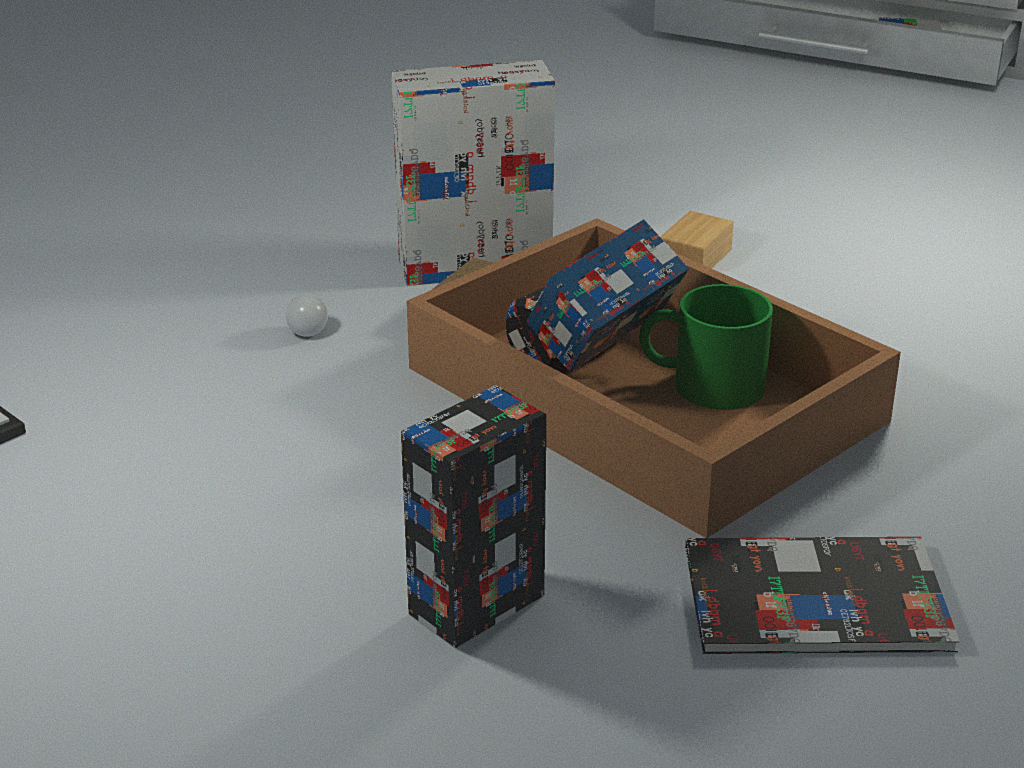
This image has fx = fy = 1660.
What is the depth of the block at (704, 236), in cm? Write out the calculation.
Actual span ≈ 7.0 cm
Opposite edges: (674, 224), (731, 248)
Span in pixels = sqrt((731 - 674)^2 + (248 - 224)^2) = 62 px
Depth = focal length * actual span / span in pixels = 1660 * 7.0 / 62 = 187.4 cm
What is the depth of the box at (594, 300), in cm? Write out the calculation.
Actual span ≈ 14.6 cm
Opposite edges: (540, 337), (672, 250)
Span in pixels = sqrt((672 - 540)^2 + (337 - 250)^2) = 158 px
Depth = focal length * actual span / span in pixels = 1660 * 14.6 / 158 = 153.4 cm
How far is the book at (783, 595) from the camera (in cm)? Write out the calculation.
Actual span ≈ 19.5 cm
Opposite edges: (693, 596), (942, 594)
Span in pixels = sqrt((942 - 693)^2 + (596 - 594)^2) = 249 px
Depth = focal length * actual span / span in pixels = 1660 * 19.5 / 249 = 130.0 cm
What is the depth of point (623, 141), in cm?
209.1
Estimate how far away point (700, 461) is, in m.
1.354
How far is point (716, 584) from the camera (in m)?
1.315
